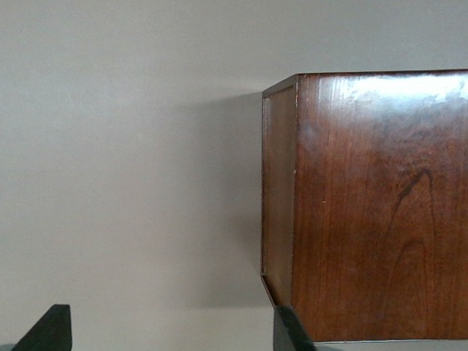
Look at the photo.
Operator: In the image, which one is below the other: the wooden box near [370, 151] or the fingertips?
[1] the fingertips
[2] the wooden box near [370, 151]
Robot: 1
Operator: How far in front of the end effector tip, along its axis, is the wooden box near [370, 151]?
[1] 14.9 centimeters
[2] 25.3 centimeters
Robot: 2
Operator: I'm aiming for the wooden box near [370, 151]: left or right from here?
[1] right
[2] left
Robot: 1
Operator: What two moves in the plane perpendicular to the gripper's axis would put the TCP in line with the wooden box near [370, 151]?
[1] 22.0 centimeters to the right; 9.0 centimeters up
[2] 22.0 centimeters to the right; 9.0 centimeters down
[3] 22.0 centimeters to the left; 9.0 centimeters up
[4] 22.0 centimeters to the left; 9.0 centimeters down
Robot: 1
